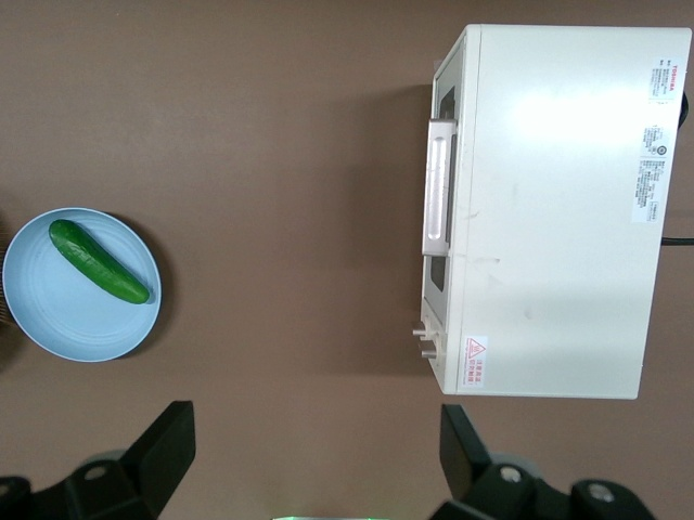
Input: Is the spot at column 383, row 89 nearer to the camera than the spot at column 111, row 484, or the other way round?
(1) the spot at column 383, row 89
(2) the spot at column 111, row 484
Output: (2)
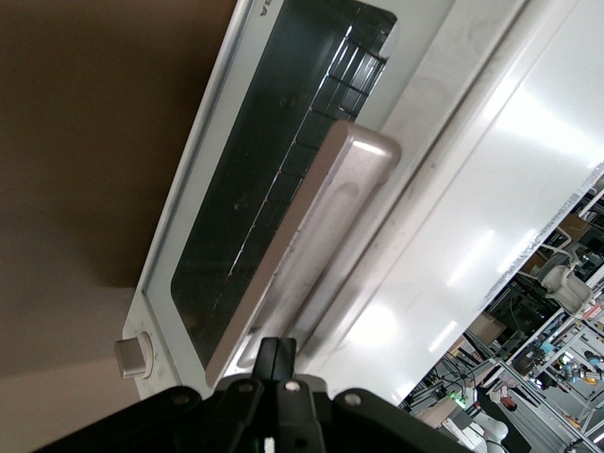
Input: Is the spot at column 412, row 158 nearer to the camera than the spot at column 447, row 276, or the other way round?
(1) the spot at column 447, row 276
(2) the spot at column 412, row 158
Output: (2)
